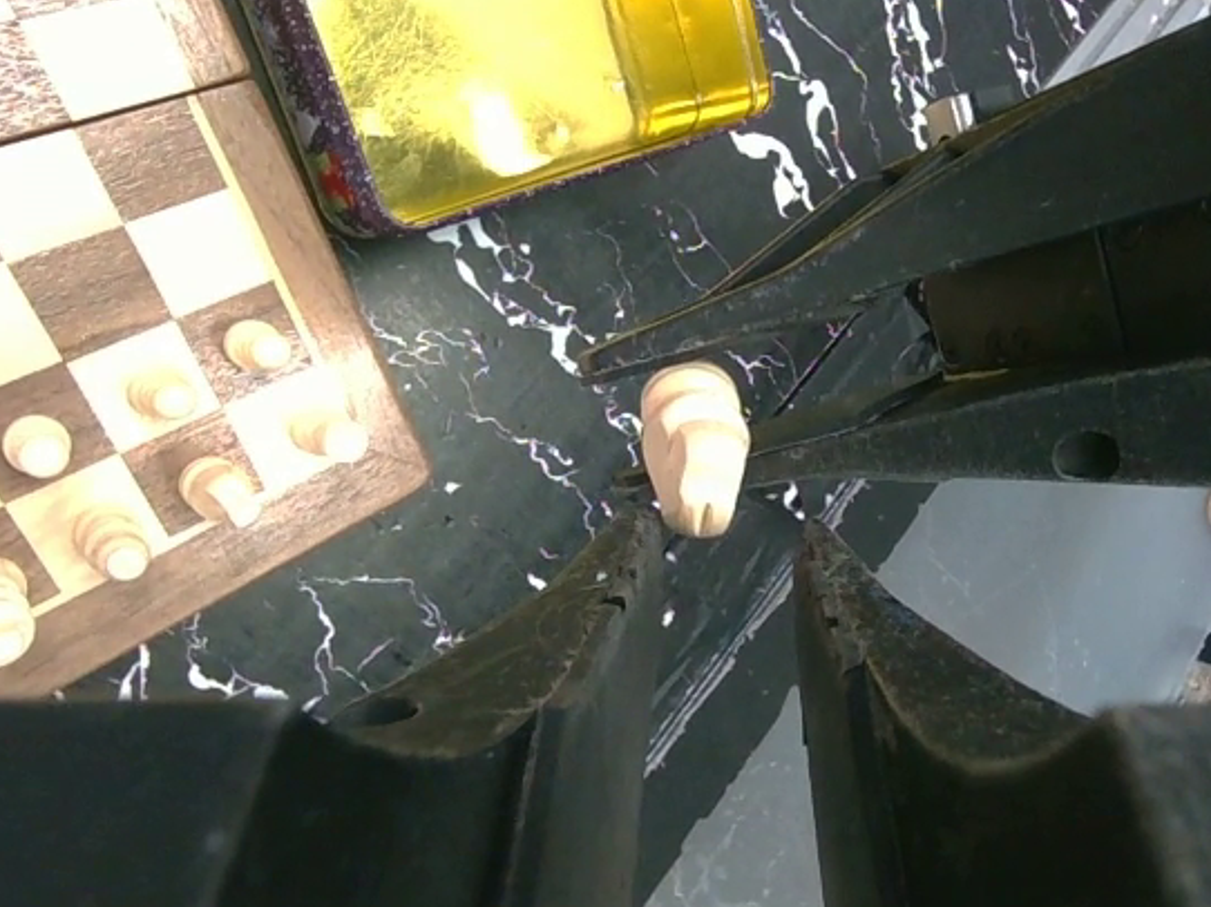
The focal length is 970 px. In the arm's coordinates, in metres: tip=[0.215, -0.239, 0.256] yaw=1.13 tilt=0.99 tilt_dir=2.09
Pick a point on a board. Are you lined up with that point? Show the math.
Board: pixel (48, 246)
Spot straight below the gripper: (294, 406)
Offset right in the picture ≈ -0.063 m
Offset up in the picture ≈ 0.049 m
Picture right, in the arm's axes = (cos(yaw), sin(yaw)) = (cos(1.13), sin(1.13)) = (0.427, 0.904)
Picture up, in the arm's axes = (-sin(yaw), cos(yaw)) = (-0.904, 0.427)
Move = offset right · picture right + offset up · picture up = -0.063 · (0.427, 0.904) + 0.049 · (-0.904, 0.427) = (-0.071, -0.036) m
New position = tip + move = (0.215, -0.239) + (-0.071, -0.036) = (0.144, -0.275) m
Distance to move = √((-0.071)² + (-0.036)²) = 0.080 m
Lined up (within 0.02 m)? 0.080 ≥ 0.02, so no
